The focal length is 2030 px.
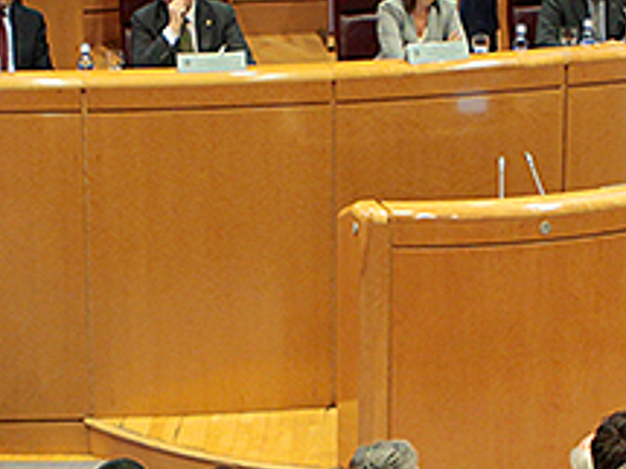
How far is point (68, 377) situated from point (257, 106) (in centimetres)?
109

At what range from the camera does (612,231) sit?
600 cm

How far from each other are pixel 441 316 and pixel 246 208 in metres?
0.89

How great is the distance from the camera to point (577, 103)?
22.0 feet

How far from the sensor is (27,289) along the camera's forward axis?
6.55 metres

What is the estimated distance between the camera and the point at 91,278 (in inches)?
257

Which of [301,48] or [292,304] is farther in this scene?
[301,48]

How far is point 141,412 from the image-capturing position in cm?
669

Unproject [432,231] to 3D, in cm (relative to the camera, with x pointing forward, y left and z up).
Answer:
(587, -34, 1)

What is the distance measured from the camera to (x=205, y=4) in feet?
23.9

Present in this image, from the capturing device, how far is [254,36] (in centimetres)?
1075

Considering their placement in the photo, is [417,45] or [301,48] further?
[301,48]

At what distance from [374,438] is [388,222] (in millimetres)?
654

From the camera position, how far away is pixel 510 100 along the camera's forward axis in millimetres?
6577

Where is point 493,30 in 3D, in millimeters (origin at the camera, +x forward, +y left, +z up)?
(8682, -774, 874)

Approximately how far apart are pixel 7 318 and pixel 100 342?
311 millimetres

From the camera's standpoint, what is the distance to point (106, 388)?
6638mm

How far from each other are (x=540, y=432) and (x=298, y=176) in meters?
1.14

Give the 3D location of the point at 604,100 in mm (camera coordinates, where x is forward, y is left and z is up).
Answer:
(6726, -966, 445)

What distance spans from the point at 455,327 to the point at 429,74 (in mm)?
959
